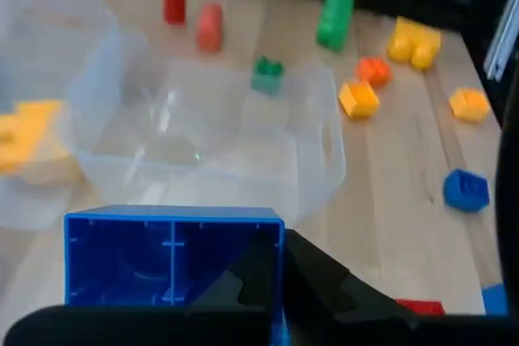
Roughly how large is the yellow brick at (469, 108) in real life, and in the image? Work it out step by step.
True size ≈ 4.2 cm
Endpoints: (469, 88), (469, 121)
Size in pixels = 121 - 88 = 33 px
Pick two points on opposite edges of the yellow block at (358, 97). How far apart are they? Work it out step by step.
True size ≈ 4.0 cm
Endpoints: (358, 83), (360, 117)
Size in pixels = sqrt((360 - 358)^2 + (117 - 83)^2) = 34 px
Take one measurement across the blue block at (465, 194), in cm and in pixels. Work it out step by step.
True size ≈ 3.9 cm
Endpoints: (461, 208), (473, 173)
Size in pixels = sqrt((473 - 461)^2 + (208 - 173)^2) = 37 px
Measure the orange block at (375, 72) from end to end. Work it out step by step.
True size ≈ 3.9 cm
Endpoints: (357, 72), (390, 72)
Size in pixels = 390 - 357 = 33 px
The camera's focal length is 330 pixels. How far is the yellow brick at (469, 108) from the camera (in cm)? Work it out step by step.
Distance from the camera = focal length * true size / size in pixels = 330 * 4.2 / 33 = 42.0 cm
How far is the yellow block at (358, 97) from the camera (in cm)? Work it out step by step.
Distance from the camera = focal length * true size / size in pixels = 330 * 4.0 / 34 = 38.8 cm
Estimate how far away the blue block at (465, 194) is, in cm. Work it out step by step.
Distance from the camera = focal length * true size / size in pixels = 330 * 3.9 / 37 = 34.8 cm
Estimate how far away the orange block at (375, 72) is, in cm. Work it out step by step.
Distance from the camera = focal length * true size / size in pixels = 330 * 3.9 / 33 = 39.0 cm
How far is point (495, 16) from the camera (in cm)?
50.3
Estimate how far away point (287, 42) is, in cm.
44.7
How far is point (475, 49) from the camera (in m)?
0.51
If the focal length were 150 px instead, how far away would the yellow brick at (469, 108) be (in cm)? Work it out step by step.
Distance from the camera = focal length * true size / size in pixels = 150 * 4.2 / 33 = 19.1 cm
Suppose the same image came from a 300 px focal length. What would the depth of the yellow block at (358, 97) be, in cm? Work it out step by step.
Distance from the camera = focal length * true size / size in pixels = 300 * 4.0 / 34 = 35.3 cm
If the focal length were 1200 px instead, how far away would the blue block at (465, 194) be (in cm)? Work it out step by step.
Distance from the camera = focal length * true size / size in pixels = 1200 * 3.9 / 37 = 126.5 cm
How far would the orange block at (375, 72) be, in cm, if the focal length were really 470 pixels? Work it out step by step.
Distance from the camera = focal length * true size / size in pixels = 470 * 3.9 / 33 = 55.5 cm
